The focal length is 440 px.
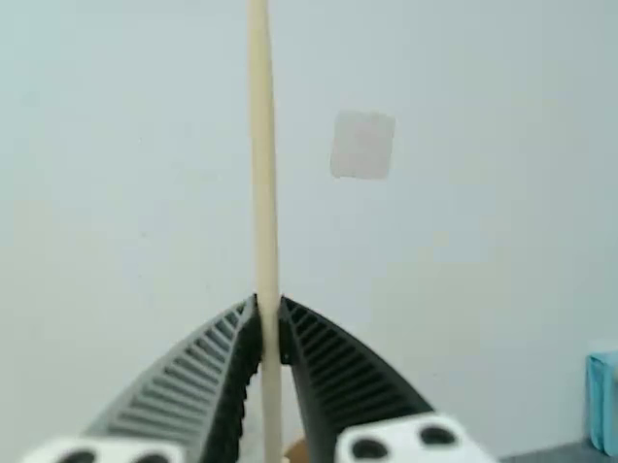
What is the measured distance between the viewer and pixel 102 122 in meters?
0.330

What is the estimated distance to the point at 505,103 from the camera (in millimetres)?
426

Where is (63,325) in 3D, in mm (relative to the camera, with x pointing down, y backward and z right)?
(78, -364, -203)

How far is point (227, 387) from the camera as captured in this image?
0.295 ft

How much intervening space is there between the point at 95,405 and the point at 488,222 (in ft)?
1.341

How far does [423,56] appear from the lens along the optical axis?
0.395 metres

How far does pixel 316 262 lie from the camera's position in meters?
0.404

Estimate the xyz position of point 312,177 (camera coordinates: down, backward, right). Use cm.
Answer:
(-4.8, -38.7, 0.3)

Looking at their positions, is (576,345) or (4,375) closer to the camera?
(4,375)

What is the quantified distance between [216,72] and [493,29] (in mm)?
260

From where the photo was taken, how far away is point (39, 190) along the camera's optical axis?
0.332 meters

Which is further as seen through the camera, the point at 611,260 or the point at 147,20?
the point at 611,260

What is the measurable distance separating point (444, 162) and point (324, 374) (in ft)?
1.182

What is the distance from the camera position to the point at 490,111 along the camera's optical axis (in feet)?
1.389

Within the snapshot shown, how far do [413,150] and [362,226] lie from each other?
84 millimetres

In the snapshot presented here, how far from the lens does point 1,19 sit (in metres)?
0.303

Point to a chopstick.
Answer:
[259, 172]
